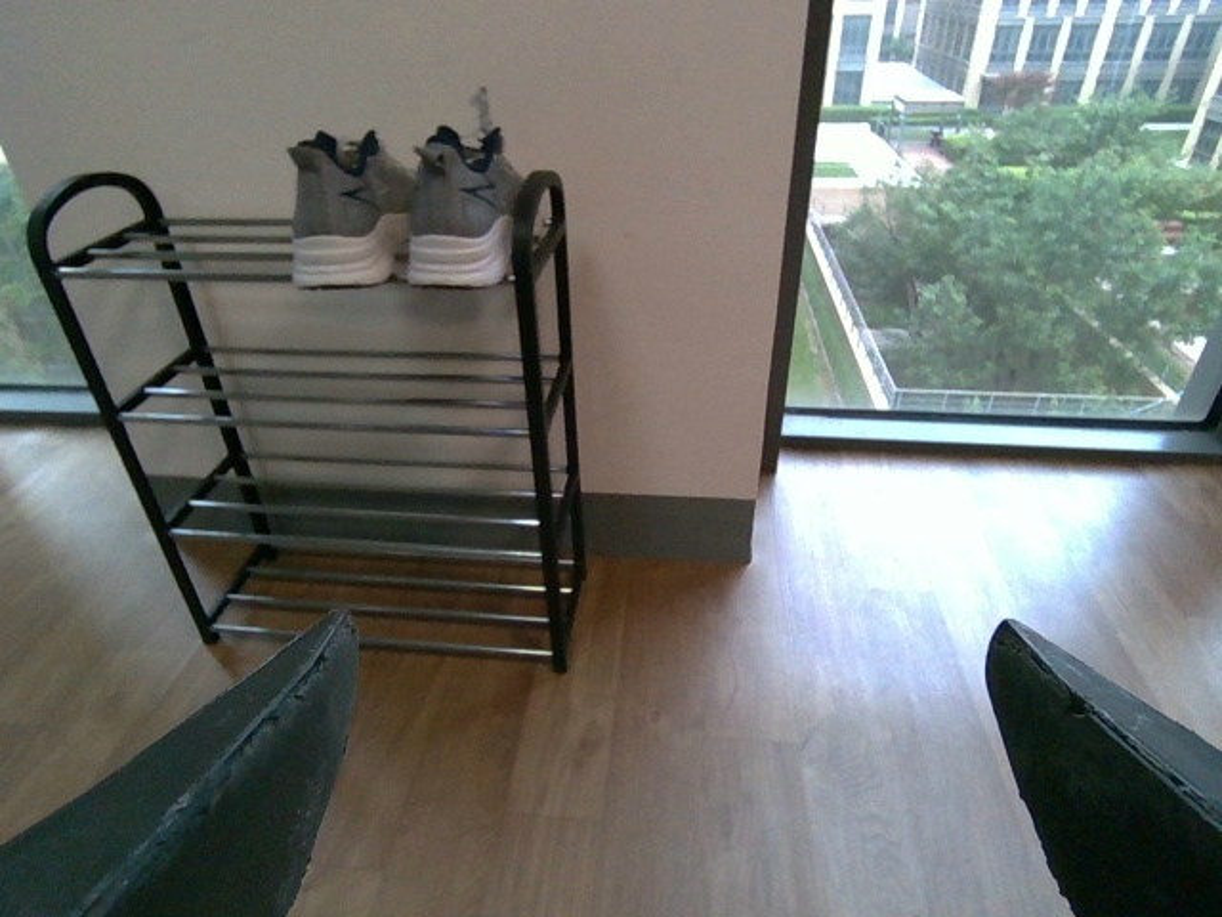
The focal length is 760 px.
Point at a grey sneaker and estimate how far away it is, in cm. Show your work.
Location: (354, 191)
Edges: (294, 210), (409, 206)
Size in the image = sqrt((409 - 294)^2 + (210 - 206)^2) = 115 px
True size ≈ 9.6 cm
Depth = focal length * true size / size in the image = 760 * 9.6 / 115 = 63.4 cm
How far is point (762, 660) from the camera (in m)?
0.953
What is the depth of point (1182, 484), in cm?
128.2
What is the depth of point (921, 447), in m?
1.371
